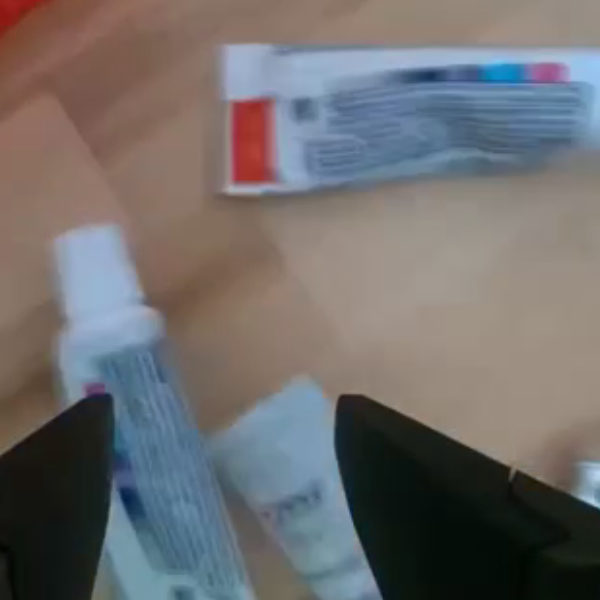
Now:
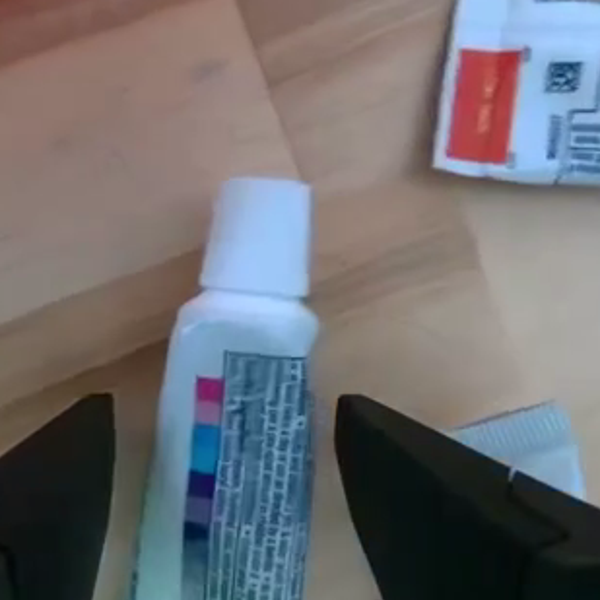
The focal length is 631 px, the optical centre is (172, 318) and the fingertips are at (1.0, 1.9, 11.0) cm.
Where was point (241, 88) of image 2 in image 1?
[74, 161]
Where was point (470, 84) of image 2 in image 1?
[242, 126]
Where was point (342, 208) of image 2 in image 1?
[170, 236]
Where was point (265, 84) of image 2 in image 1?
[91, 154]
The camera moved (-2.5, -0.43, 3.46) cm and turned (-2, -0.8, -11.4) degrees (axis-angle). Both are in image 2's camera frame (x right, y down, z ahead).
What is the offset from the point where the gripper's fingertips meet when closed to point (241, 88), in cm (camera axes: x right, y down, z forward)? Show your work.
Match in image 1: (74, 161)
Lens distortion: small
Without the rotation = (74, 161) rotated by (2, 0.8, 11.4) degrees = (117, 122)
Parallax in x = 117 - 241 = -124 px
Pixels from centre = 117 - 172 = -55 px
Depth = (focal length * move right - pixels from centre * move ahead) / parallax = (631 * (-2.5) - (-55) * 3.46) / (-124) = (-1577.5 - (-190.3)) / (-124) = -1387.2 / (-124) = 11.2 cm
Right of the camera = (x - centre x) * depth / focal length = (241 - 172) * 11.2 / 631 = 1.2 cm
Down from the camera = (y - centre y) * depth / focal length = (88 - 318) * 11.2 / 631 = -4.1 cm
Offset = (right, down, depth) - fingertips = (1.2, -4.1, 11.2) - (1.0, 1.9, 11.0) = (0.2, -6.0, 0.2) cm
Would closing now pinch that exact spot? no
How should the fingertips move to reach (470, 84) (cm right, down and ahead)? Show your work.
Match in image 1: (242, 126)
Lens distortion: small
Without the rotation = (242, 126) rotated by (2, 0.8, 11.4) degrees = (291, 120)
Parallax in x = 291 - 470 = -179 px
Pixels from centre = 291 - 172 = 119 px
Depth = (focal length * move right - pixels from centre * move ahead) / parallax = (631 * (-2.5) - 119 * 3.46) / (-179) = (-1577.5 - 411.74) / (-179) = -1989.24 / (-179) = 11.1 cm
Right of the camera = (x - centre x) * depth / focal length = (470 - 172) * 11.1 / 631 = 5.2 cm
Down from the camera = (y - centre y) * depth / focal length = (84 - 318) * 11.1 / 631 = -4.1 cm
Offset = (right, down, depth) - fingertips = (5.2, -4.1, 11.1) - (1.0, 1.9, 11.0) = (4.2, -6.0, 0.1) cm
Would closing now pinch that exact spot? no
